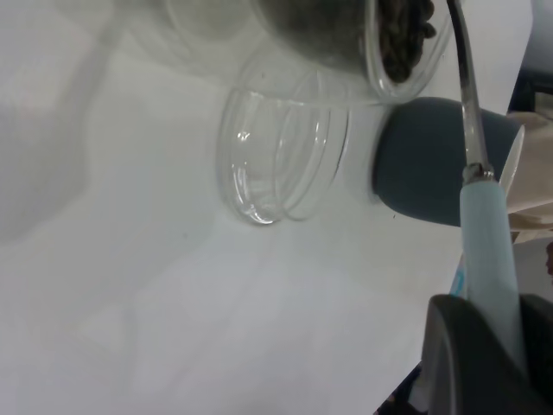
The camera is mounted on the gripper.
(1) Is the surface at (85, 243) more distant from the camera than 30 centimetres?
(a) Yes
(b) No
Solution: b
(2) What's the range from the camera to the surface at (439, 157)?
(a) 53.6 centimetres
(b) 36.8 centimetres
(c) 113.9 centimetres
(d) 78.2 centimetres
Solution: b
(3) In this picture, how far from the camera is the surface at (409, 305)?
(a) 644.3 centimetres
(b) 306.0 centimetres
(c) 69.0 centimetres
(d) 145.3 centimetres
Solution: c
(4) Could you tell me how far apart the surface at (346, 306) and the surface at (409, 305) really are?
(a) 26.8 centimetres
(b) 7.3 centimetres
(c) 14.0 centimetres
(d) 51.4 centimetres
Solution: a
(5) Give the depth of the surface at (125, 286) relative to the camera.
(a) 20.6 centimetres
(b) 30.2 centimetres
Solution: a
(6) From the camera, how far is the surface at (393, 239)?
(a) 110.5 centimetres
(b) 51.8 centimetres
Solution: b
